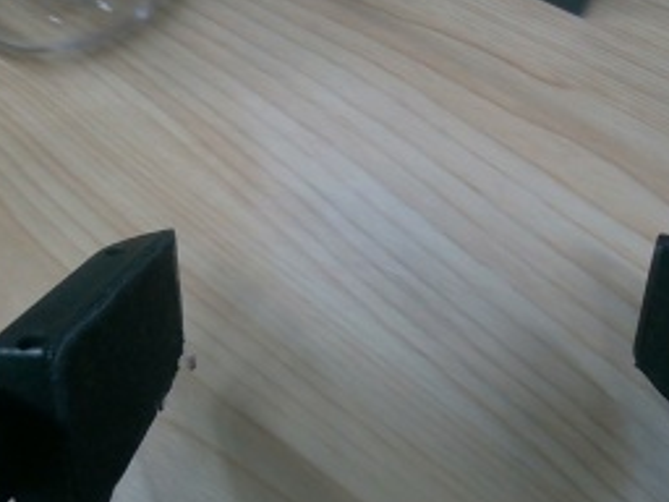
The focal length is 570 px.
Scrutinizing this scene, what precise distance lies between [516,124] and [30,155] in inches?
4.95

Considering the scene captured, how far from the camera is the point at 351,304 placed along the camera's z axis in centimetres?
12.2

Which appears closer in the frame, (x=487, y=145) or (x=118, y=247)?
(x=118, y=247)

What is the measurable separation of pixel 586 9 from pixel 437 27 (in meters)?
0.045

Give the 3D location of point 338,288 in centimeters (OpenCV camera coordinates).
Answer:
(0.1, 0.8, 12.4)

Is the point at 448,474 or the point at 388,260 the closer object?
the point at 448,474

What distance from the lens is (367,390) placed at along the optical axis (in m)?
0.112

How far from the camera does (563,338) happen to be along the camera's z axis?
0.114 metres

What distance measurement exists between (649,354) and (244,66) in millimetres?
125

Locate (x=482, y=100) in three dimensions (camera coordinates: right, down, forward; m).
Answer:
(0.039, -0.040, 0.148)

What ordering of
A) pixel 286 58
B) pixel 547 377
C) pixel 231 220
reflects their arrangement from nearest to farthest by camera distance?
1. pixel 547 377
2. pixel 231 220
3. pixel 286 58

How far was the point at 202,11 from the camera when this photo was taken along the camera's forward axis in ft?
0.569

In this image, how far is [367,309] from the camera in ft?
0.397

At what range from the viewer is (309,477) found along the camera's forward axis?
0.105m

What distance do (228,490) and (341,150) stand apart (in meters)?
0.081

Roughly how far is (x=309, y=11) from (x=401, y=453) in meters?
0.129

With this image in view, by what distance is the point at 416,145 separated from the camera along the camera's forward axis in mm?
142

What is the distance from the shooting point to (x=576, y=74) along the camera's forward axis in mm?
151

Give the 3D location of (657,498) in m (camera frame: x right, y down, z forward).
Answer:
(0.057, 0.044, 0.099)

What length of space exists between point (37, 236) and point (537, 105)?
0.128m

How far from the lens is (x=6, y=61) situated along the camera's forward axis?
0.548 feet

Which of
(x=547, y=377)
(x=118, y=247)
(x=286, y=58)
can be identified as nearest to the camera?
(x=118, y=247)
